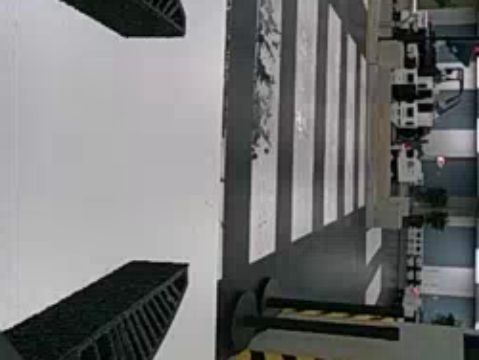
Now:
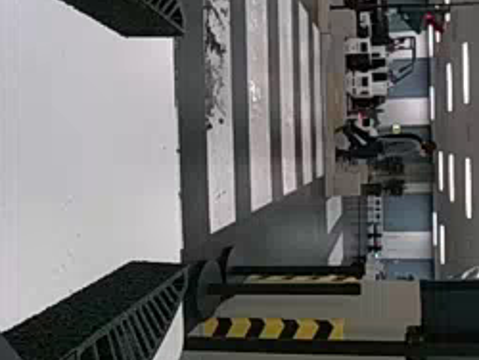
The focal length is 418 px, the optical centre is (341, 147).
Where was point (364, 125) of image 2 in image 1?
[408, 156]
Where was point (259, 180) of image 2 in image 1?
[300, 211]
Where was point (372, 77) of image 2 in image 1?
[418, 108]
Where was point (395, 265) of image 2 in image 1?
[434, 301]
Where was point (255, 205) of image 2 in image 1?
[295, 236]
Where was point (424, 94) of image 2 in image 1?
[470, 126]
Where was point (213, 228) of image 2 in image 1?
[252, 258]
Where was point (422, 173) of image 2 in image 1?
[466, 207]
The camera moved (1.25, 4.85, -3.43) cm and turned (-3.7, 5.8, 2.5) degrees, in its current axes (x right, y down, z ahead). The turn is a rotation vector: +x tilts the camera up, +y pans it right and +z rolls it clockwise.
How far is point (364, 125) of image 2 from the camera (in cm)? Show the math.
In image 1: (408, 156)
Lens distortion: small
Without the rotation = (408, 156) rotated by (3.7, -5.8, -2.5) degrees = (365, 127)
Parallax in y = 127 - 125 = 2 px, too small to triangulate
Depth ≈ 936.6 cm
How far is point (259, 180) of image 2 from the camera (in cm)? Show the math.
In image 1: (300, 211)
Lens distortion: small
Without the rotation = (300, 211) rotated by (3.7, -5.8, -2.5) degrees = (259, 187)
Parallax in y = 187 - 180 = 7 px, too small to triangulate
Depth ≈ 339.8 cm
